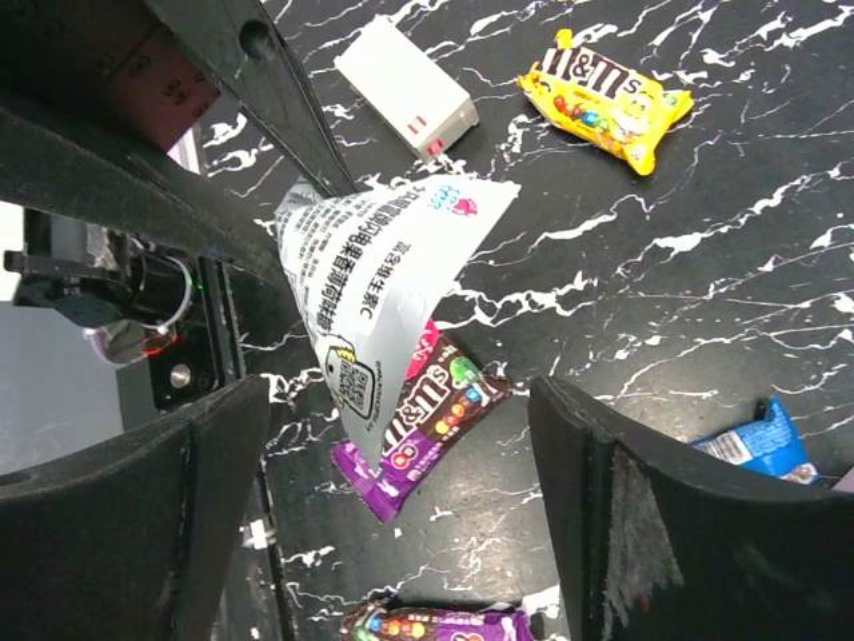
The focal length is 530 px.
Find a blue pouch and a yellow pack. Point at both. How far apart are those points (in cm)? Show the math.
Blue pouch: at (766, 446), depth ≈ 27.8 cm
Yellow pack: at (591, 96), depth ≈ 36.0 cm
Offset across the image ≈ 23.3 cm
Depth offset = 36.0 − 27.8 = 8.2 cm
Total distance = √(offset across the image² + depth offset²) = √(23.3² + 8.2²) = 24.7 cm
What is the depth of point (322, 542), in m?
0.385
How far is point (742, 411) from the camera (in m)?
0.316
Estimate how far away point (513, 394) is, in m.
0.362
